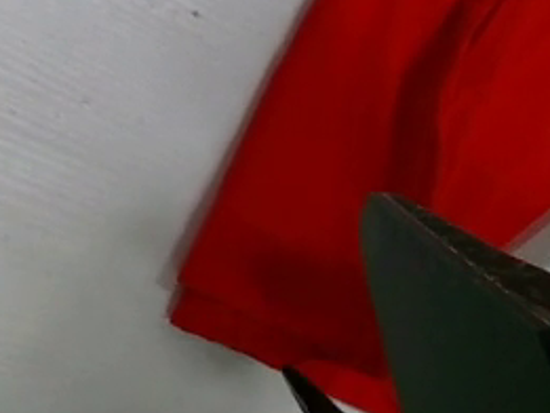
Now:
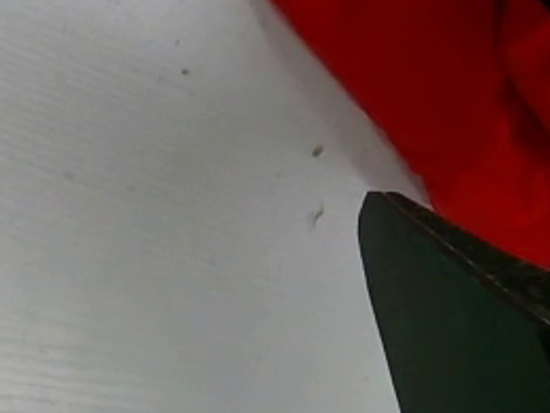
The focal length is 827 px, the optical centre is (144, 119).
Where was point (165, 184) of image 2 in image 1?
[169, 121]
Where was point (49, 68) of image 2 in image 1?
out of view
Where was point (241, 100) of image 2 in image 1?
[243, 47]
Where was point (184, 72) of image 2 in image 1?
[194, 15]
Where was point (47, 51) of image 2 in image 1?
out of view
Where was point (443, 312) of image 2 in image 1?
on the gripper
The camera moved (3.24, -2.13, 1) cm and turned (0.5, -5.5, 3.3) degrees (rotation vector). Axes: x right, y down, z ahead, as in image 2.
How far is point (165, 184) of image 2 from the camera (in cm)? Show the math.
Same point in image 1: (169, 121)
Lens distortion: small
Without the rotation = (169, 121) rotated by (-0.5, 5.5, -3.3) degrees = (249, 125)
Parallax in x = 249 − 165 = 84 px
Pixels from centre = 249 − 144 = 105 px
Depth = (focal length × move right − pixels from centre × move ahead) / parallax = (827 × 3.24 − 105 × 1) / 84 = (2679.48 − 105) / 84 = 2574.48 / 84 = 30.6 cm
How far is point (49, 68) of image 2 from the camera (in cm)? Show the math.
Same point in image 1: out of view, so can't triangulate
Estimated depth ≈ 27.6 cm
